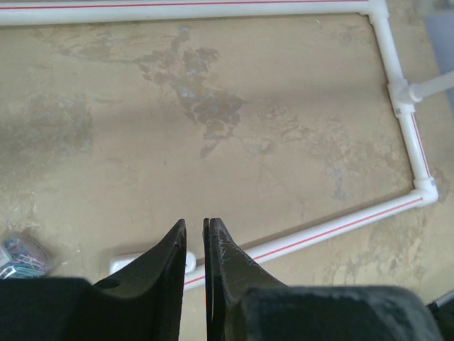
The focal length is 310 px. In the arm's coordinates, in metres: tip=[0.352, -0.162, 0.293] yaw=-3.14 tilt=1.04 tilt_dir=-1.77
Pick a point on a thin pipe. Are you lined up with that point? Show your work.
Thin pipe: pixel (78, 13)
Where the gripper would land if it went straight down: (139, 226)
Error right in the picture ≈ -0.098 m
Error up in the picture ≈ 0.276 m
Picture right, in the arm's axes = (cos(yaw), sin(yaw)) = (cos(-3.14), sin(-3.14)) = (-1.000, -0.002)
Picture up, in the arm's axes = (-sin(yaw), cos(yaw)) = (0.002, -1.000)
Move = error right * picture right + error up * picture up = -0.098 * (-1.000, -0.002) + 0.276 * (0.002, -1.000) = (0.099, -0.276) m
Goal = tip + move = (0.352, -0.162) + (0.099, -0.276) = (0.451, -0.438) m
Length of the move = sqrt(0.099^2 + (-0.276)^2) = 0.293 m
Lined up (within 0.02 m)? 0.293 >= 0.02, so no
